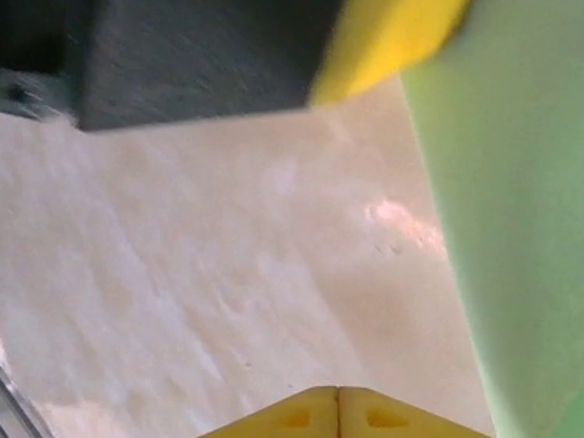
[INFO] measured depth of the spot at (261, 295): 0.171 meters
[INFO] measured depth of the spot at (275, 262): 0.164 meters
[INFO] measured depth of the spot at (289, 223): 0.158 meters
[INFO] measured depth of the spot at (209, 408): 0.199 meters
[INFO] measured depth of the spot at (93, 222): 0.224 meters
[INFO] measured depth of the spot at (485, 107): 0.115 meters
